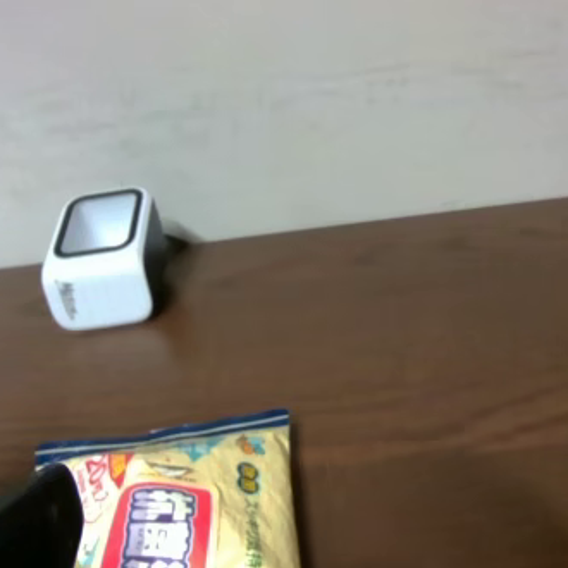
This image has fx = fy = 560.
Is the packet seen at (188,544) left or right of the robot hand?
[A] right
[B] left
B

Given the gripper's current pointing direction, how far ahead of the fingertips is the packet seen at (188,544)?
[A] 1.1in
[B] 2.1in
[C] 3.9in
C

